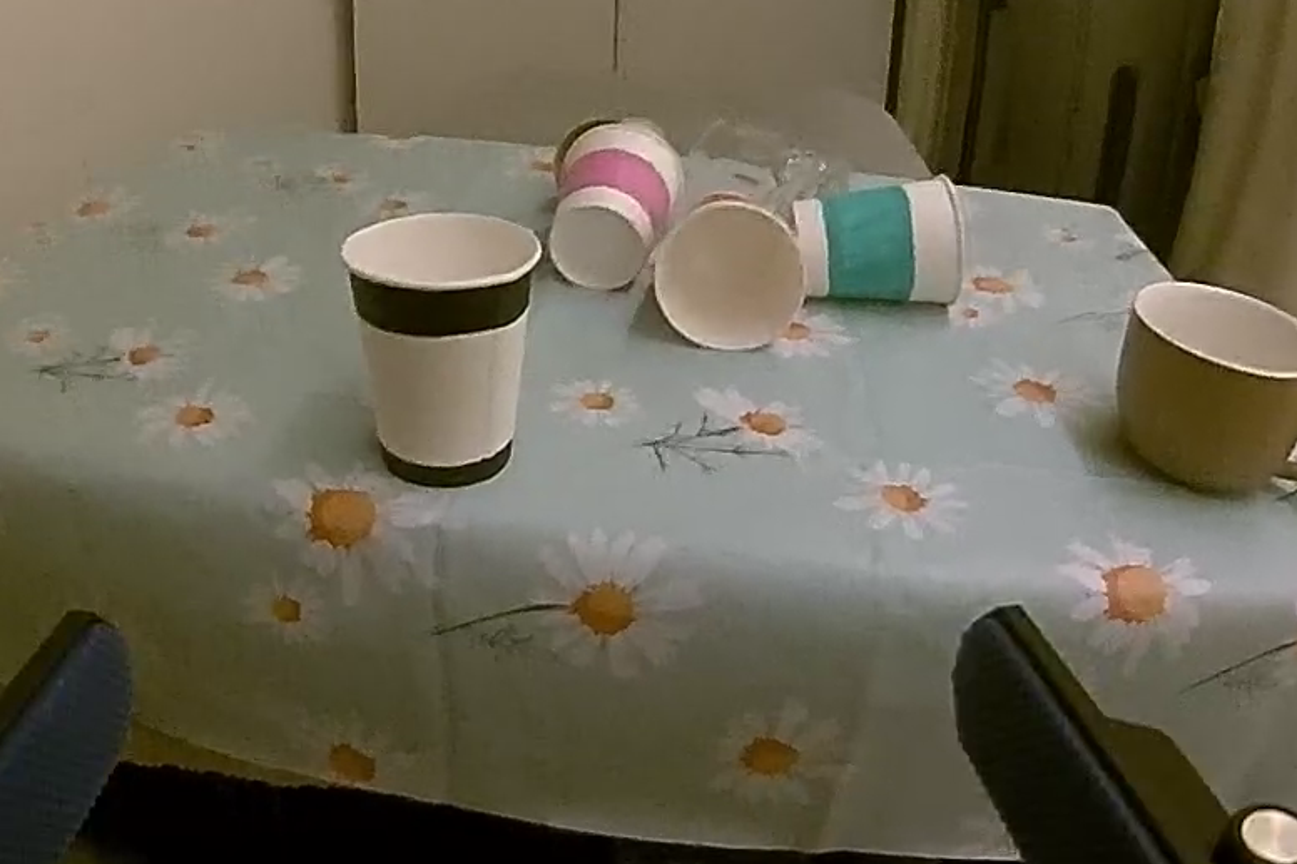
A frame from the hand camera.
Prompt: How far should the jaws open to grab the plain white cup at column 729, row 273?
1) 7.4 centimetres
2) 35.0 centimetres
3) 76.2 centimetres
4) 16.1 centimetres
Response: 1)

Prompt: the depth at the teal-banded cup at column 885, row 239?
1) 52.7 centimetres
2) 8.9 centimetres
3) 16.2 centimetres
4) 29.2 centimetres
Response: 1)

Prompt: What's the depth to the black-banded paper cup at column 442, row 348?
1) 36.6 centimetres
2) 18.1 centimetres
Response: 1)

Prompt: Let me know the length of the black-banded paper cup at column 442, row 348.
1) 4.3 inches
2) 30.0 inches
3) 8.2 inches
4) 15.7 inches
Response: 1)

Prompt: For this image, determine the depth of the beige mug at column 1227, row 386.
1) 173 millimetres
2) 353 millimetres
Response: 2)

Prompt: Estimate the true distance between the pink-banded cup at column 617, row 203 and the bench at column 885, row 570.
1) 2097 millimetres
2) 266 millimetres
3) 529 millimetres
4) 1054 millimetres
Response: 2)

